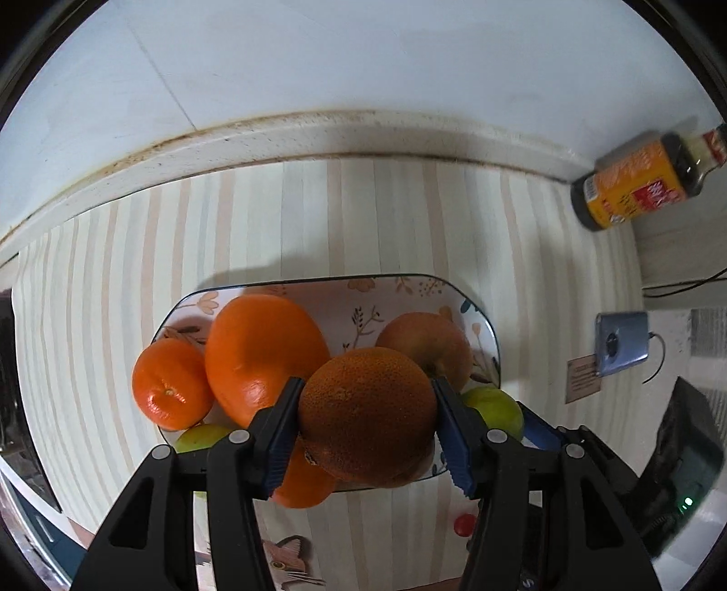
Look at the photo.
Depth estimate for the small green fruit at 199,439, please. about 14.1 cm
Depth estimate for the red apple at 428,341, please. about 15.0 cm
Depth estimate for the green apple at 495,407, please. about 15.4 cm
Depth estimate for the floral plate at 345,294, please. about 19.3 cm
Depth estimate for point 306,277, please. about 21.0 cm
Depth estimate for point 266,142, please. about 18.4 cm
